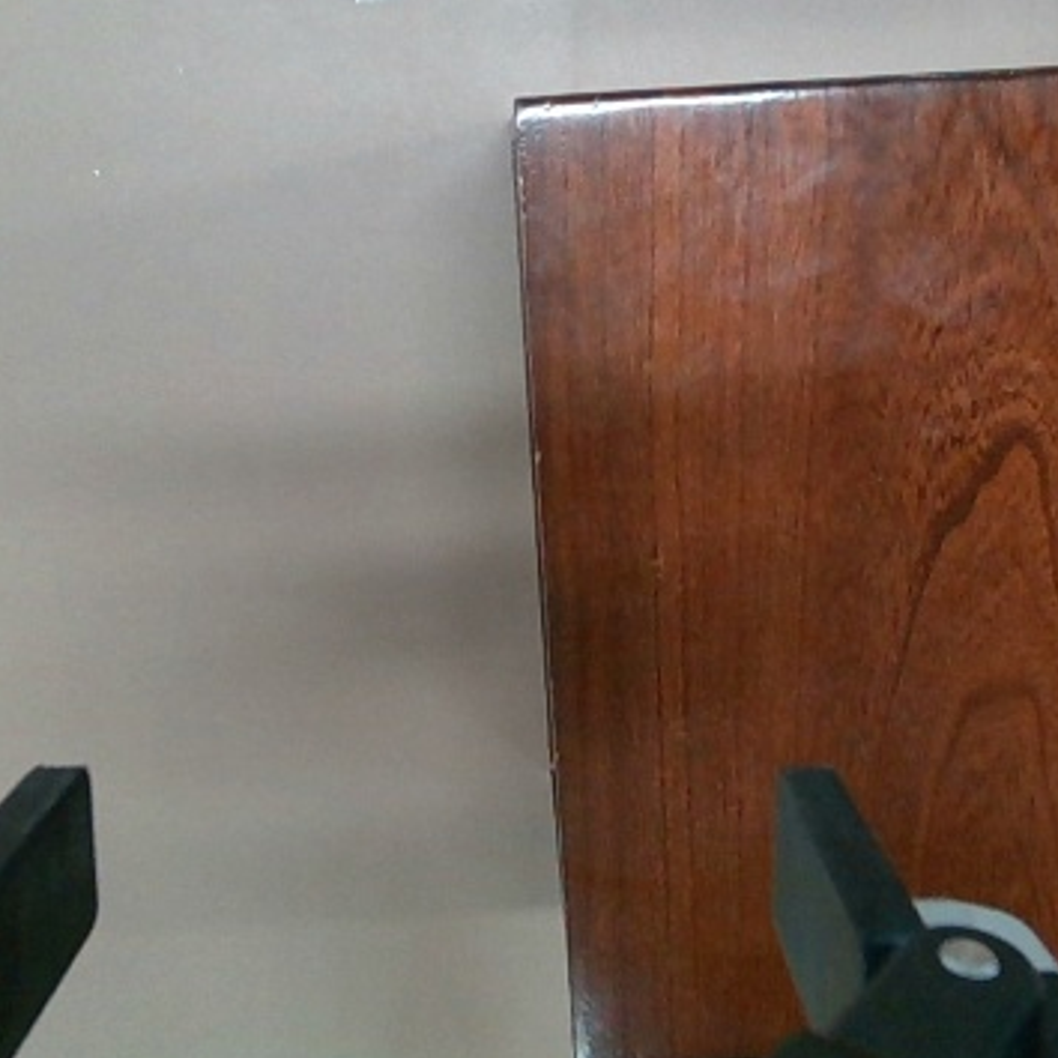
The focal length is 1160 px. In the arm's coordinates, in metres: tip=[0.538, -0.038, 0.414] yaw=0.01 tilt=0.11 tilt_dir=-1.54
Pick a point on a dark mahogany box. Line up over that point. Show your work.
Dark mahogany box: at (936, 536)
Where the gripper would land: (485, 328)
Offset right in the picture: about 0.151 m
Offset up in the picture: about -0.039 m
Picture right, in the arm's axes = (cos(yaw), sin(yaw)) = (cos(0.01), sin(0.01)) = (1.000, 0.010)
Picture up, in the arm's axes = (-sin(yaw), cos(yaw)) = (-0.010, 1.000)
Move = offset right * picture right + offset up * picture up = 0.151 * (1.000, 0.010) + (-0.039) * (-0.010, 1.000) = (0.151, -0.037) m
Target = tip + move = (0.538, -0.038) + (0.151, -0.037) = (0.689, -0.075) m
Distance to move = sqrt(0.151^2 + (-0.037)^2) = 0.155 m
Lined up to begin with (within 0.02 m)? 0.155 >= 0.02, so no
